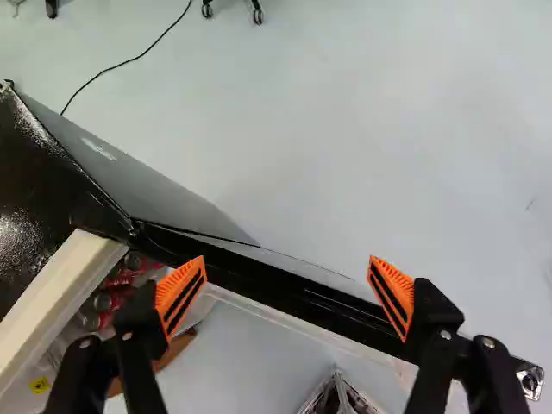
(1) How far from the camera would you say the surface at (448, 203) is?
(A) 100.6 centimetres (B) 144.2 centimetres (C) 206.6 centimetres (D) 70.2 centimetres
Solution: A
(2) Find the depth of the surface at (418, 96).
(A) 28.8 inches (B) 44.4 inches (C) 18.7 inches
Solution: B
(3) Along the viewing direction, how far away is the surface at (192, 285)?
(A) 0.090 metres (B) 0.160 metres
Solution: B
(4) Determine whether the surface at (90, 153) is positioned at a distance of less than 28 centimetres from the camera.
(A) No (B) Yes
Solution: A
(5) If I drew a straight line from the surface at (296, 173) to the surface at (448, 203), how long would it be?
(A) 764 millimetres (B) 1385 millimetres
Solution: A
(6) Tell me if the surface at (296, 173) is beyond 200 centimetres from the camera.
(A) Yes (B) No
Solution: B
